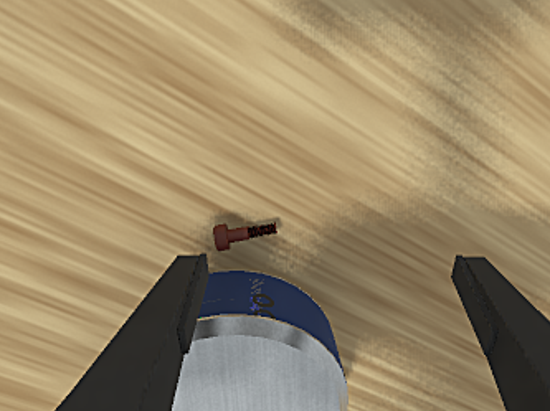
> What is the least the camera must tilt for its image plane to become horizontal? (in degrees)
approximately 25 degrees
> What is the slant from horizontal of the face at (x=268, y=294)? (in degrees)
approximately 90 degrees
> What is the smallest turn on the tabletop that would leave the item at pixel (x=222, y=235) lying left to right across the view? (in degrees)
approximately 9 degrees
